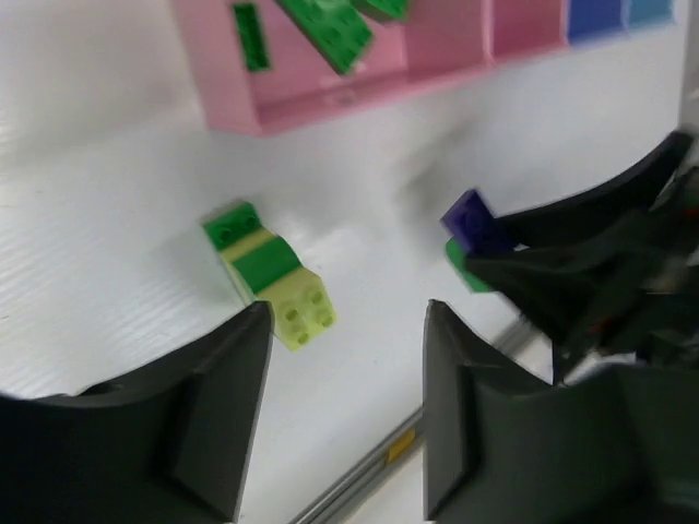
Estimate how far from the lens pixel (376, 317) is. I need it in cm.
34.9
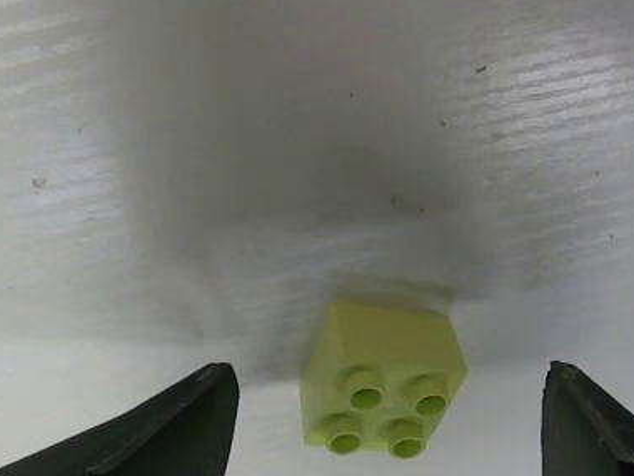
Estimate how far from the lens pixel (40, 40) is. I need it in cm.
11.7
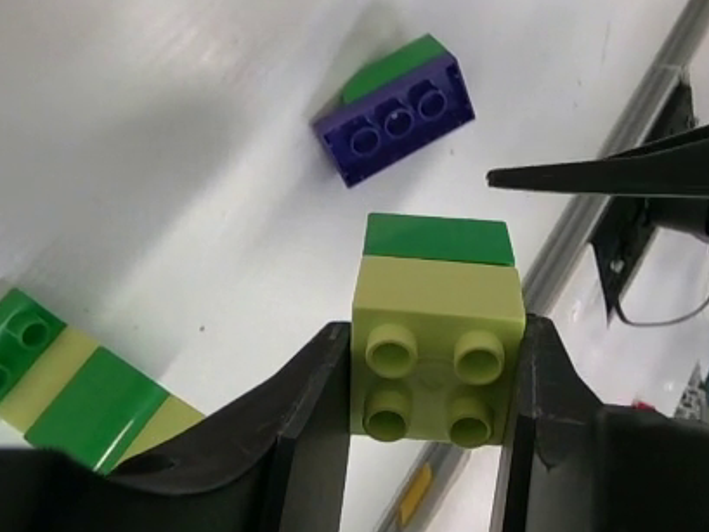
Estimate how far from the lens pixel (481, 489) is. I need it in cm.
48.4
